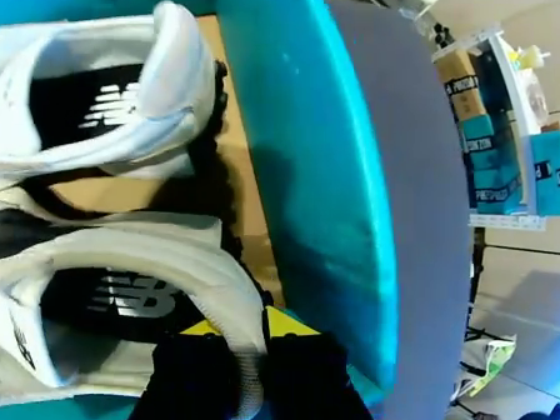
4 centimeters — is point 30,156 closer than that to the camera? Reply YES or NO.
NO.
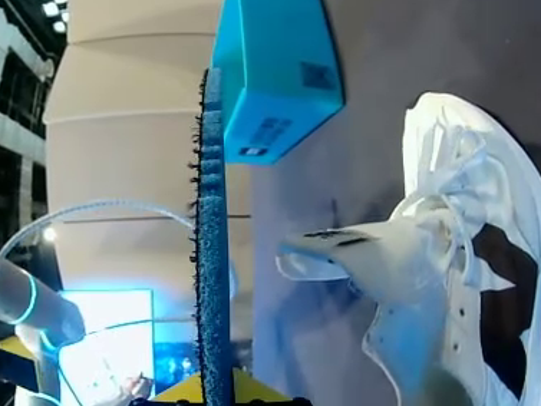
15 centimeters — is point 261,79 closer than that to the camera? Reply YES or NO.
NO.
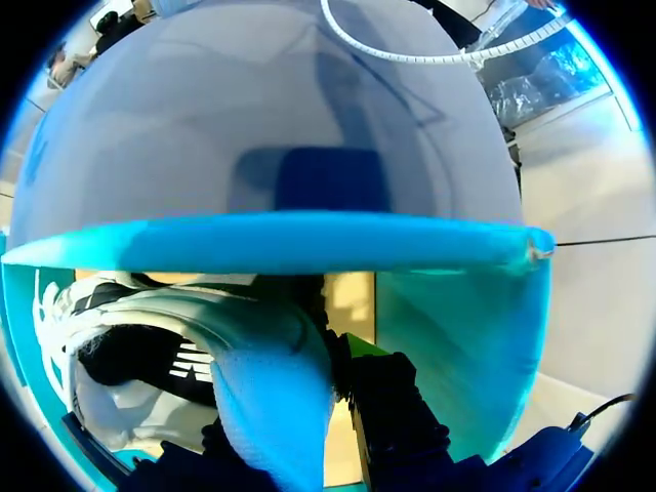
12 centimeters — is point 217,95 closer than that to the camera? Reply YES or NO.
NO.
